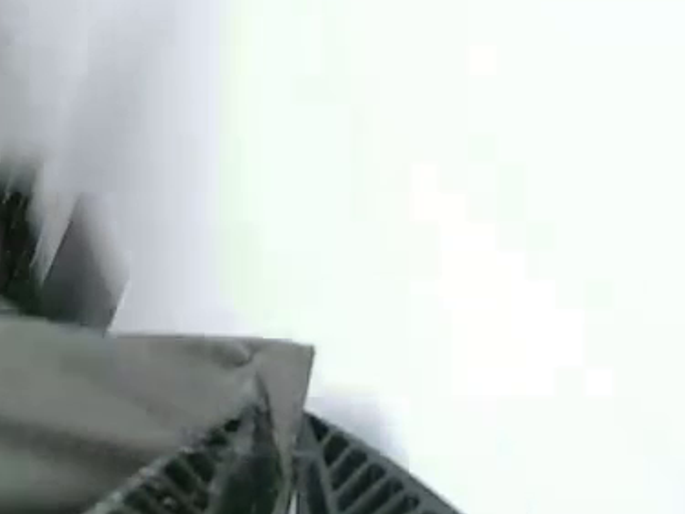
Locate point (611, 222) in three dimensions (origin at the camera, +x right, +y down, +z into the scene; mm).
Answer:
(170, -22, 528)

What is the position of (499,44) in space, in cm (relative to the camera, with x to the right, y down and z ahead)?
(11.4, -15.4, 61.2)

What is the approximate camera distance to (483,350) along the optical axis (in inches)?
24.21

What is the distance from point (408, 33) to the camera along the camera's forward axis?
695 millimetres

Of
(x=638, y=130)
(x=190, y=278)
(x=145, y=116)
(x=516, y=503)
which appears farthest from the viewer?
(x=145, y=116)

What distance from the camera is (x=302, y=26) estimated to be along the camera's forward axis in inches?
32.48

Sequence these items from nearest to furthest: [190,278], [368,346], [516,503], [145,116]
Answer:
[516,503]
[368,346]
[190,278]
[145,116]

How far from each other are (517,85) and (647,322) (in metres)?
0.20

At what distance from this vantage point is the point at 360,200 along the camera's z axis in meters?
0.74

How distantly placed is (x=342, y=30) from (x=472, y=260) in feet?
0.90

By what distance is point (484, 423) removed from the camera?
0.61m

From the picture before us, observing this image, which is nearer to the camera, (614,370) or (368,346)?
(614,370)

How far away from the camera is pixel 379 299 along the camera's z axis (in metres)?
0.71

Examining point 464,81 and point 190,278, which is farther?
point 190,278

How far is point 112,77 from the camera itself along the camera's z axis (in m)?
1.21

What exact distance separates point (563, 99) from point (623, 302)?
0.14 metres

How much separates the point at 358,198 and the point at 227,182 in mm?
234

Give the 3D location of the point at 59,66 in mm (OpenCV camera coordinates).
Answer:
(-454, -304, 1350)

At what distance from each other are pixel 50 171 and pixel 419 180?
931mm

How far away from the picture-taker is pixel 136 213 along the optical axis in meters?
1.11

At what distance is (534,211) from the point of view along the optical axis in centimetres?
57.9

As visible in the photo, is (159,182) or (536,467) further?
(159,182)

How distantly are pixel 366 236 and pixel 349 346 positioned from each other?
10.0 centimetres
